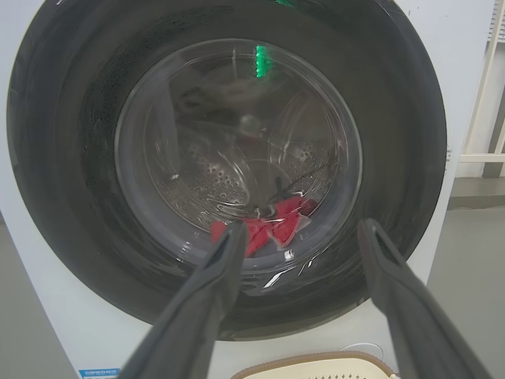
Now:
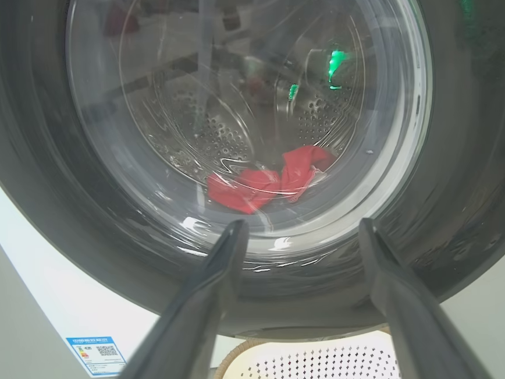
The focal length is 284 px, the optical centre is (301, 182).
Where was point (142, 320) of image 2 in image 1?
hidden
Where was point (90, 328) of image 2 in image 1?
[102, 360]
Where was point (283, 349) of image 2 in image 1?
[274, 378]
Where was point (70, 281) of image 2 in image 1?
[89, 316]
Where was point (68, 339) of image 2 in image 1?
[81, 371]
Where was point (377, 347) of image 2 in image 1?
[360, 374]
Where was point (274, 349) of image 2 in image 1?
[266, 377]
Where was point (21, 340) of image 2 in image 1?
[29, 374]
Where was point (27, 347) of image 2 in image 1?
out of view
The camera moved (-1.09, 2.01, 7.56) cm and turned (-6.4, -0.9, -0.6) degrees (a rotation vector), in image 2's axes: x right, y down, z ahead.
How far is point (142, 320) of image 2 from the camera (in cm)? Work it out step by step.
Same point in image 1: hidden, so can't triangulate
Estimated depth ≈ 38.5 cm
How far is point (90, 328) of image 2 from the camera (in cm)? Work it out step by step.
Same point in image 1: (102, 360)
Lens distortion: too large to triangulate
Estimated depth ≈ 38.3 cm
